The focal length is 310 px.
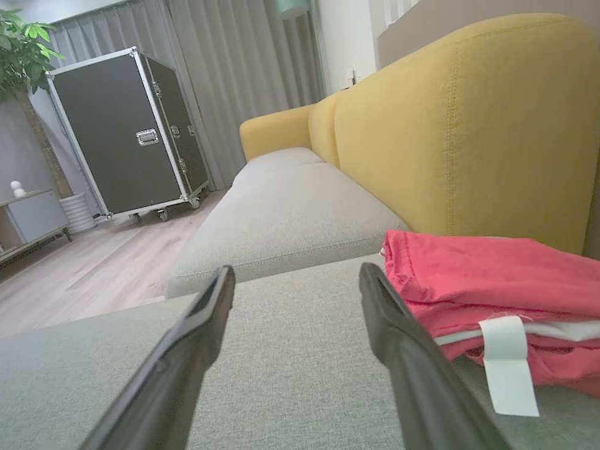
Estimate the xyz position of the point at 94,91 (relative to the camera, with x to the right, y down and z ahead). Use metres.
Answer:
(-1.531, -0.995, 2.307)

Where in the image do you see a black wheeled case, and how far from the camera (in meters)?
(124, 130), 2.397 meters

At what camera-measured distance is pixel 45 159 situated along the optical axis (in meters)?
2.794

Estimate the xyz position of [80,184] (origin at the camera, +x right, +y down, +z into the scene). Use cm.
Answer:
(-239.1, -44.1, 331.3)

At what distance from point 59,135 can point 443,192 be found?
13.139ft

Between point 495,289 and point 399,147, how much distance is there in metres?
0.562

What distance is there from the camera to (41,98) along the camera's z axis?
3114 mm

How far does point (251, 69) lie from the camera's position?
3.372m

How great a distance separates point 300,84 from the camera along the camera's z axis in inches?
135.64

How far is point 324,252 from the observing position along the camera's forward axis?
2.042 ft

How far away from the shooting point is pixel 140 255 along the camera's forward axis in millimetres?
1886

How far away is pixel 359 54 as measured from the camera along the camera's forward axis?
6.368 feet

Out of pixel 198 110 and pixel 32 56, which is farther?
pixel 198 110

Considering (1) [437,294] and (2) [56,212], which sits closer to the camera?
(1) [437,294]

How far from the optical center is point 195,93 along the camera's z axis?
11.142 feet

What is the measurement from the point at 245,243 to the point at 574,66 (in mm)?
658

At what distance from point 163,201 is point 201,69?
1.634m

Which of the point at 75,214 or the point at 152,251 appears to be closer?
the point at 152,251
